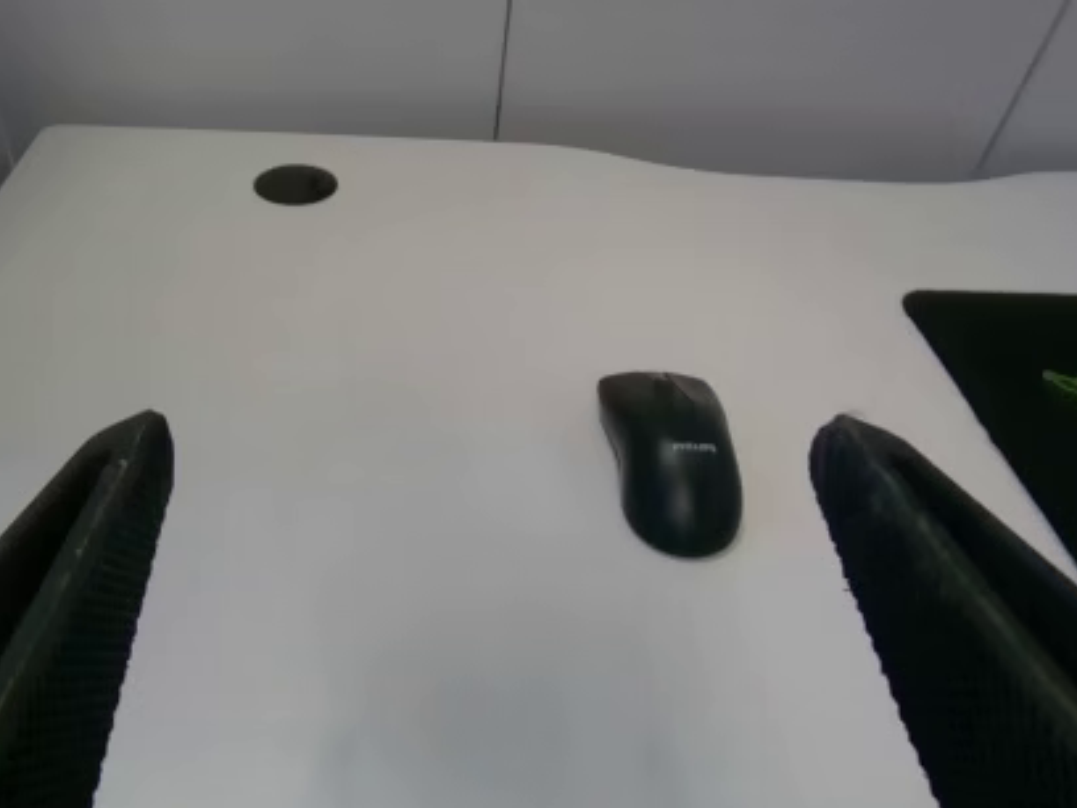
Operator: Tell me if the mouse would slide into a 2 cm opening without touching the sides.
Robot: No.
Operator: Which of the mouse and the round black grommet is at the front, depth-wise?
Robot: The mouse.
